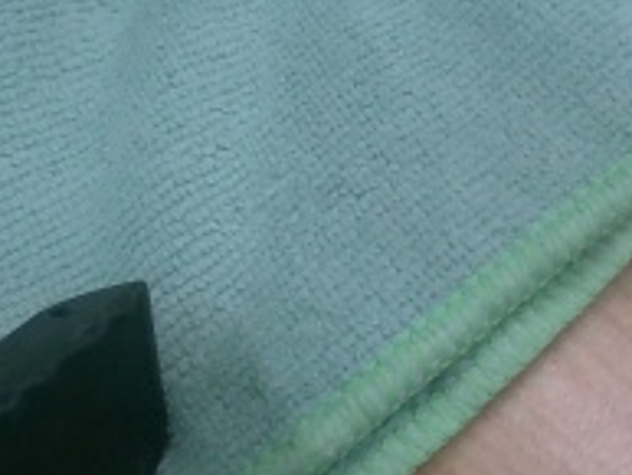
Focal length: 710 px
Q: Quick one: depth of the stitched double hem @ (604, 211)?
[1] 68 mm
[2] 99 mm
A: [2]
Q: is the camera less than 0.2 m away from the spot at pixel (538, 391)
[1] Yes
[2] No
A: [1]
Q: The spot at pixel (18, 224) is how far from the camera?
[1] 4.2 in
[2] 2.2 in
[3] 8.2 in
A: [1]
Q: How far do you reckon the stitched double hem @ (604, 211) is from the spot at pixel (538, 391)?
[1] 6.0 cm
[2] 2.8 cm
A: [2]
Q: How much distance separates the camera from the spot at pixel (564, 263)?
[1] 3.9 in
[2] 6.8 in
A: [1]
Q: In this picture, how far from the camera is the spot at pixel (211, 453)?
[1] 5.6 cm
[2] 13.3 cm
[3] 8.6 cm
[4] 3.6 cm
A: [3]
